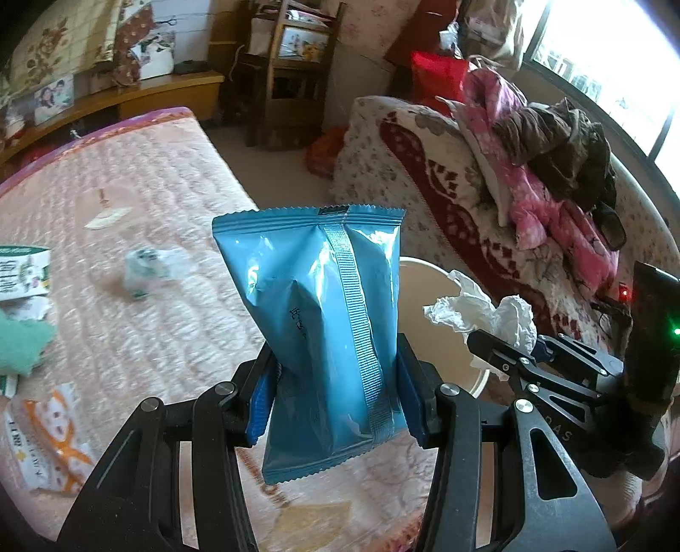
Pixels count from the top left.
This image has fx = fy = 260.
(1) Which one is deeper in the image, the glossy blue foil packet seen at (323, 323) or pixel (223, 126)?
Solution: Pixel (223, 126)
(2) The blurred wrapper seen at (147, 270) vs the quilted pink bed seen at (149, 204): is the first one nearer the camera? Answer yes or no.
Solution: Yes
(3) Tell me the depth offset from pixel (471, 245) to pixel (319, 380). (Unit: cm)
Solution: Around -47.6 centimetres
